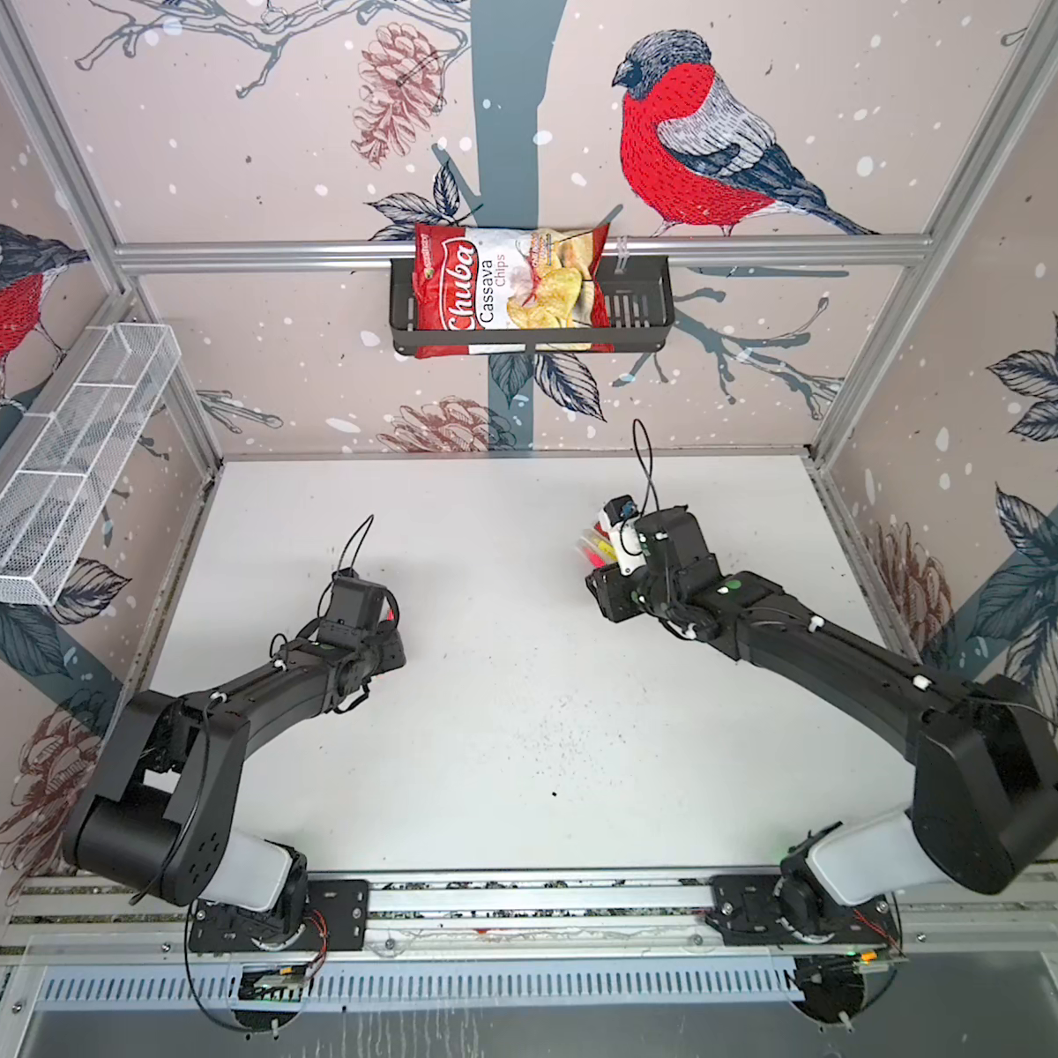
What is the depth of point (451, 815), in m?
0.82
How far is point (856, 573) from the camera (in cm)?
108.1
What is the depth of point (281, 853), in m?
0.64
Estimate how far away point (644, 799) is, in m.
0.83
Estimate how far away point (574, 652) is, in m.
0.97
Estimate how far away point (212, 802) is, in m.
0.44
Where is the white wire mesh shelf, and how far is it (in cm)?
(113, 390), 89.2 cm
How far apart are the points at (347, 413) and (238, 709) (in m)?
0.78
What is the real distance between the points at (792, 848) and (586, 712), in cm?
29.9
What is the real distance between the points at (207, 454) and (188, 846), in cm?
93.1
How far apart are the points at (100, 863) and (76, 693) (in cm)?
54.4
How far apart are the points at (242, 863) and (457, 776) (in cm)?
34.5
